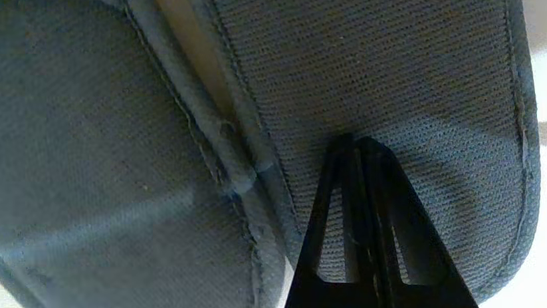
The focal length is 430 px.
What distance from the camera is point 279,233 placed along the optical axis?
18.1 cm

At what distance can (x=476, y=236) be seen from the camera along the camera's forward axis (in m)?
0.171

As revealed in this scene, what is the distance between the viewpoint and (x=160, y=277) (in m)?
0.185

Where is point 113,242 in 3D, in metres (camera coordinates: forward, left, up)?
(0.180, 0.063, -0.036)

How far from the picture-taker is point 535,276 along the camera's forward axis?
201 mm

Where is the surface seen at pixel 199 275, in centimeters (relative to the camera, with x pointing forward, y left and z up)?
(18.5, 3.0, -5.1)

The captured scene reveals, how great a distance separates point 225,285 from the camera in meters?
0.185

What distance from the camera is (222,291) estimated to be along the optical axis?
0.186 meters

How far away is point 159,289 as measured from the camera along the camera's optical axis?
186 mm

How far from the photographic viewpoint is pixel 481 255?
0.569ft

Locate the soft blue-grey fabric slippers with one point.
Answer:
(362, 59)
